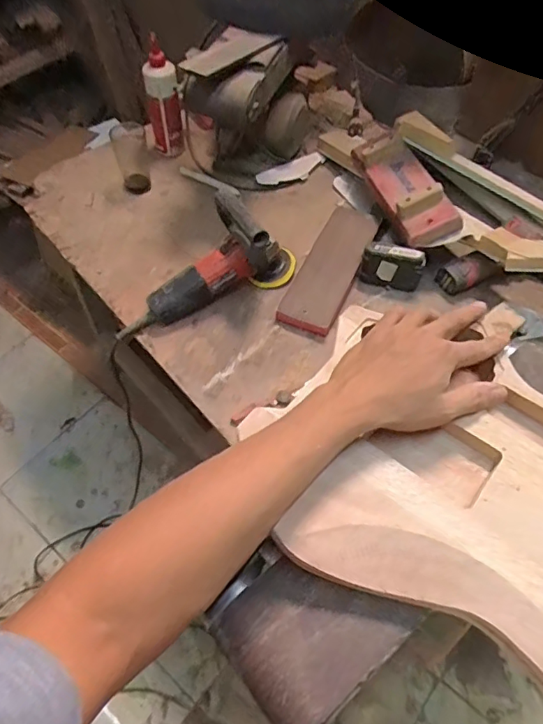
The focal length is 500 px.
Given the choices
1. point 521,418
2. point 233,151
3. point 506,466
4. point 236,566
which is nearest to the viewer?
point 236,566

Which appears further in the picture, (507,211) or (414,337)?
(507,211)

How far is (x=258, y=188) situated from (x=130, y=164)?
271mm

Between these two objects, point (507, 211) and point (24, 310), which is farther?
point (24, 310)

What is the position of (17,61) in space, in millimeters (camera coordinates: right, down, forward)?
(-868, -1028, 1727)

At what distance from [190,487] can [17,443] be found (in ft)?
4.672

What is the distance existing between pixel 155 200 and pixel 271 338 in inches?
17.23

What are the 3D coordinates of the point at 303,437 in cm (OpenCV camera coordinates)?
(2.3, 5.5, 36.4)

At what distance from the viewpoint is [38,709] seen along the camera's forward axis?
0.743 ft

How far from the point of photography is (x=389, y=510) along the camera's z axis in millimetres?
384

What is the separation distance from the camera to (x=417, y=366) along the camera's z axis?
1.325 feet

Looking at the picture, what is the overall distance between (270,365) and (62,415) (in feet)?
3.288

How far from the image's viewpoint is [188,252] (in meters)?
1.027

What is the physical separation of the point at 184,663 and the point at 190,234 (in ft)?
3.219

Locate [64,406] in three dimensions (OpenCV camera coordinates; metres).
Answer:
(-0.645, 0.138, 1.573)

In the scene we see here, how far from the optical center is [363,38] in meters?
1.071

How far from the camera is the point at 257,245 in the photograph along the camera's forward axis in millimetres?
785

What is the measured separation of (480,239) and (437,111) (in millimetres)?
488

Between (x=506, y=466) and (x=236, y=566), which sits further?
(x=506, y=466)

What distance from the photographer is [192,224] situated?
1060mm

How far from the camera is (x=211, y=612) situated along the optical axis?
39.0cm

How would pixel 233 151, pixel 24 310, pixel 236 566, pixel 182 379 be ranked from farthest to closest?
pixel 24 310 → pixel 233 151 → pixel 182 379 → pixel 236 566

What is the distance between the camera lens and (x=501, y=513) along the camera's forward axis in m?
0.379
